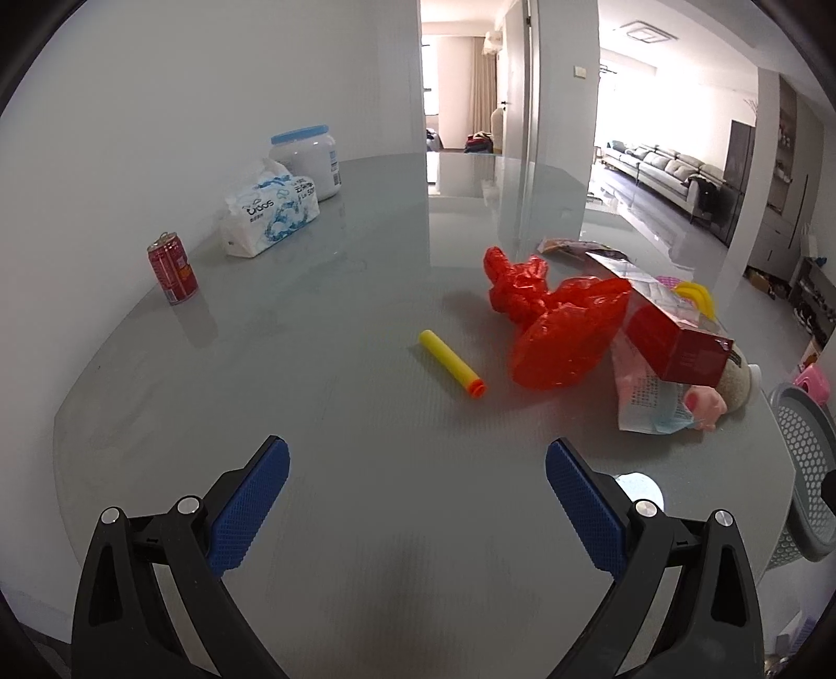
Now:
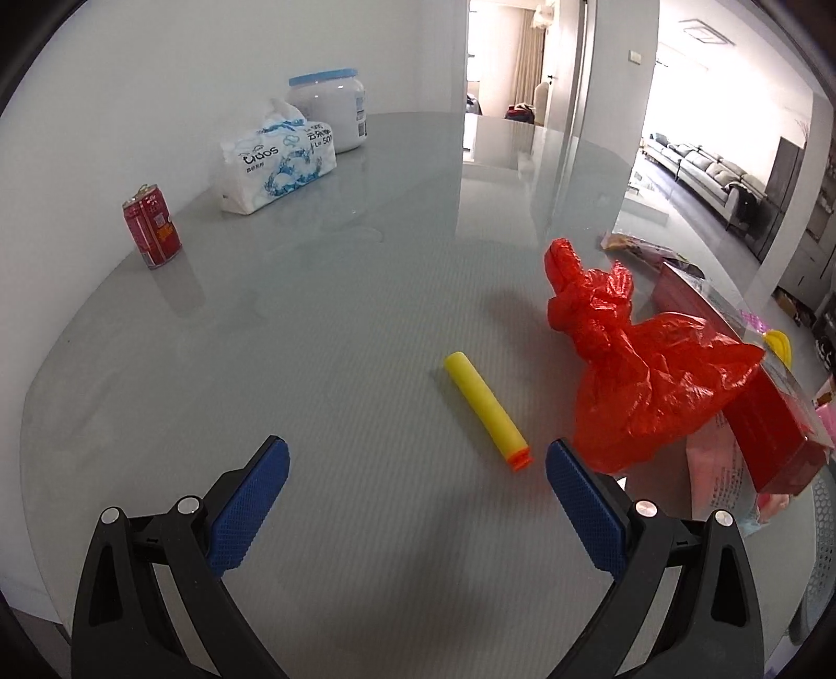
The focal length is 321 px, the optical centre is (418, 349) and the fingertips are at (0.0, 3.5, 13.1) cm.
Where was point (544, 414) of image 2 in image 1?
[494, 366]
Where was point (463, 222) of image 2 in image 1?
[436, 251]
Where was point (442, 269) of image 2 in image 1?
[417, 283]
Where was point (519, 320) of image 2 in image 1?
[477, 312]
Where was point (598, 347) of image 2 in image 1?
[522, 311]
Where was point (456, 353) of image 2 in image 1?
[426, 331]
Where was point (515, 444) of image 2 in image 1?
[472, 378]
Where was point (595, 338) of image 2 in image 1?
[519, 306]
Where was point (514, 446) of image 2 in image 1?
[471, 379]
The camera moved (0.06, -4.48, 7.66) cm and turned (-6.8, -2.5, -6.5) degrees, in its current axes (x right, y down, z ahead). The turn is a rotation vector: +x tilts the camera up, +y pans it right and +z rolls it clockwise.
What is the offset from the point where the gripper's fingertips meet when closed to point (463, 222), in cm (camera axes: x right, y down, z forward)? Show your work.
Same point in image 1: (436, 251)
Lens distortion: too large to triangulate
Depth ≈ 29.9 cm
Right of the camera ≈ 4.5 cm
Down from the camera ≈ -12.7 cm
Offset = (right, down, depth) - fingertips = (4.5, -12.7, 29.9) - (0.0, 3.5, 13.1) = (4.5, -16.2, 16.8) cm
Between the fingers? no
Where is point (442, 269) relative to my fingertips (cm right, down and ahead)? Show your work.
Same point in image 1: (417, 283)
Lens distortion: small
With the camera's turn undone = (417, 283) rotated by (6.8, 2.5, 6.5) degrees = (441, 243)
Shift in y = 243 - 269 = -26 px
Pixels from centre = 243 - 349 = -106 px
Depth = (focal length × move down - pixels from centre × move ahead) / shift = (321 × (-4.48) - (-106) × 7.66) / (-26) = (-1438.08 - (-811.96)) / (-26) = -626.12 / (-26) = 24.1 cm
Right of the camera ≈ 1.9 cm
Down from the camera ≈ -6.2 cm
Offset = (right, down, depth) - fingertips = (1.9, -6.2, 24.1) - (0.0, 3.5, 13.1) = (1.9, -9.7, 11.0) cm
Between the fingers? no
